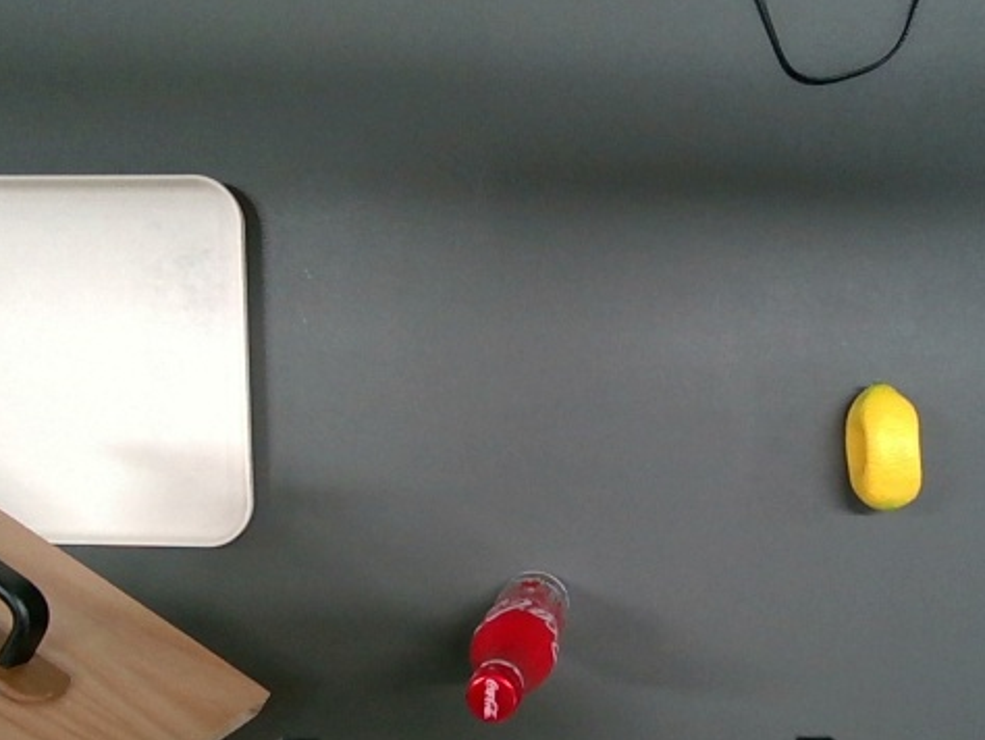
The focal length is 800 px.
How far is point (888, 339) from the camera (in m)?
0.572
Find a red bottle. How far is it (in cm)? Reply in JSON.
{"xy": [514, 649], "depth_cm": 45.4}
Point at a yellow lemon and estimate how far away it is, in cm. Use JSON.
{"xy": [884, 445], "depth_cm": 52.7}
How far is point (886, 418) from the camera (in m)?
0.529
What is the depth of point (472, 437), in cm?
58.8
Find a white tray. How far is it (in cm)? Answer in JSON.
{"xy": [82, 354], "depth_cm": 59.1}
